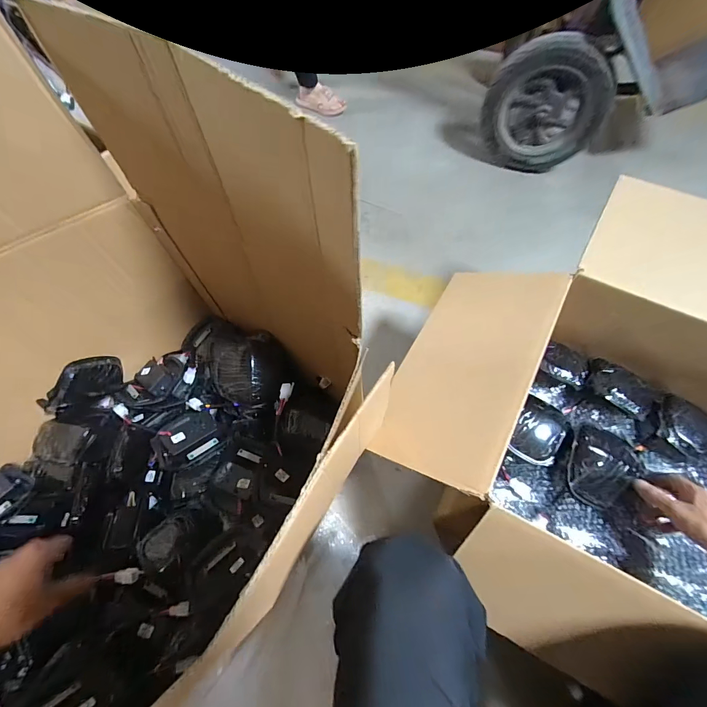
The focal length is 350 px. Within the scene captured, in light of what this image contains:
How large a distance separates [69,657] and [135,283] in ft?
1.949

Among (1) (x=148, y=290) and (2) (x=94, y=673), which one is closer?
(2) (x=94, y=673)

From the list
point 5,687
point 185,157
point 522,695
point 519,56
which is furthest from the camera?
point 519,56

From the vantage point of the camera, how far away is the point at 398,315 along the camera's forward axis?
991 millimetres

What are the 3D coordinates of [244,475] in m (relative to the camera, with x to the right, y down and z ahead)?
(-0.192, 0.215, 0.615)

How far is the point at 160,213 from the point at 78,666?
67.3 centimetres

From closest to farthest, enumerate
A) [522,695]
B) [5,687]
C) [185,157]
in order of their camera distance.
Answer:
[185,157]
[5,687]
[522,695]

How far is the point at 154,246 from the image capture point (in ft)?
2.020

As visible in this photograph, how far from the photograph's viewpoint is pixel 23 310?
0.580 metres

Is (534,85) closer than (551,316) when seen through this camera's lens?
No

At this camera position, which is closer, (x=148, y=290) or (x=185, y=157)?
(x=185, y=157)

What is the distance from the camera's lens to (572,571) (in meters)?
0.421

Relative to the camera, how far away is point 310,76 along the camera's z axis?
58.81 inches

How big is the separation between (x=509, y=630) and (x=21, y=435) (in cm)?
90.8

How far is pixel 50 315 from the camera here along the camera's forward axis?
61.7 centimetres

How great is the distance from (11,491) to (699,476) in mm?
1156

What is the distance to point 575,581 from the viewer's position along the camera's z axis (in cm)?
42.9

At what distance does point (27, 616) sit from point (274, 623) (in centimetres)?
35.7

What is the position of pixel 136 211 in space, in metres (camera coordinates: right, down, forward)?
(-0.343, -0.225, 0.551)

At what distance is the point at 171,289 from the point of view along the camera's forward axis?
0.706 metres

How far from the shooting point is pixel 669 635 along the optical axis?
0.405 metres

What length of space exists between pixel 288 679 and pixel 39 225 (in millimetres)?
831

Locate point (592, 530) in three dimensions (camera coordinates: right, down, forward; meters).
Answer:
(0.387, 0.288, 0.566)
